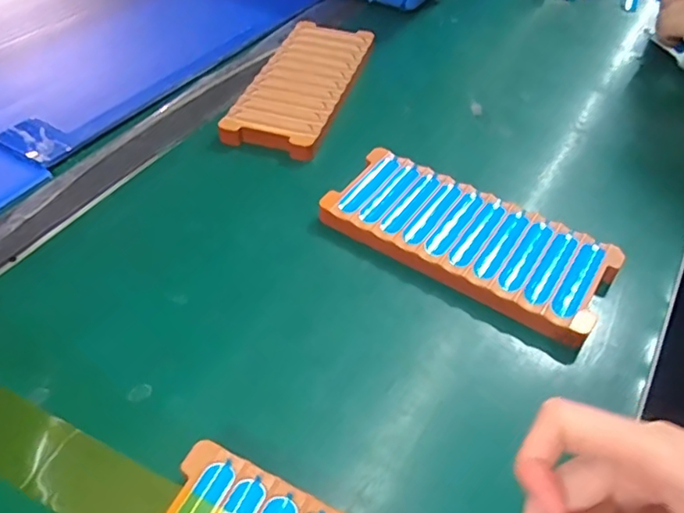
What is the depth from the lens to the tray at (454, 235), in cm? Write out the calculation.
Opposite edges: (320, 199), (595, 326)
Actual size across the line of sight ≈ 18.9 cm
Apparent size = √((595 - 320)² + (326 - 199)²) = 303 px
Focal length ≈ 560 px
Depth = focal length · actual size / apparent size = 560 · 18.9 / 303 = 34.9 cm
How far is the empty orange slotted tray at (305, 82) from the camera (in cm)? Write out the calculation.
Opposite edges: (220, 140), (374, 34)
Actual size across the line of sight ≈ 15.5 cm
Apparent size = √((374 - 220)² + (140 - 34)²) = 187 px
Depth = focal length · actual size / apparent size = 560 · 15.5 / 187 = 46.4 cm
